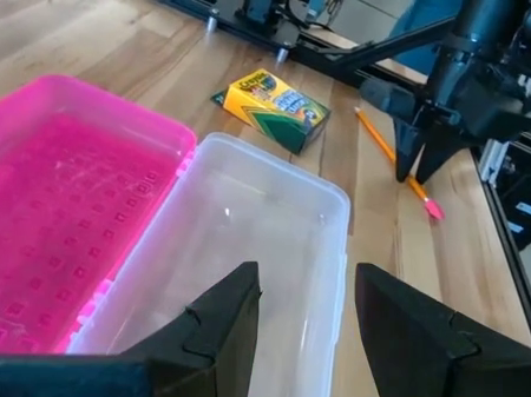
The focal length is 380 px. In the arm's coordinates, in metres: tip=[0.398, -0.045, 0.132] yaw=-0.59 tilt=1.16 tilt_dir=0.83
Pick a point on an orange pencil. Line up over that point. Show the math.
Orange pencil: at (434, 211)
Spot straight below the gripper: below the picture
Offset right in the picture ≈ 0.217 m
Offset up in the picture ≈ 0.235 m
Picture right, in the arm's axes = (cos(yaw), sin(yaw)) = (cos(-0.59), sin(-0.59)) = (0.831, -0.556)
Picture up, in the arm's axes = (-sin(yaw), cos(yaw)) = (0.556, 0.831)
Move = offset right * picture right + offset up * picture up = 0.217 * (0.831, -0.556) + 0.235 * (0.556, 0.831) = (0.311, 0.075) m
New position = tip + move = (0.398, -0.045) + (0.311, 0.075) = (0.709, 0.030) m
Distance to move = sqrt(0.311^2 + 0.075^2) = 0.320 m
Already lined up (within 0.02 m)? 0.320 >= 0.02, so no
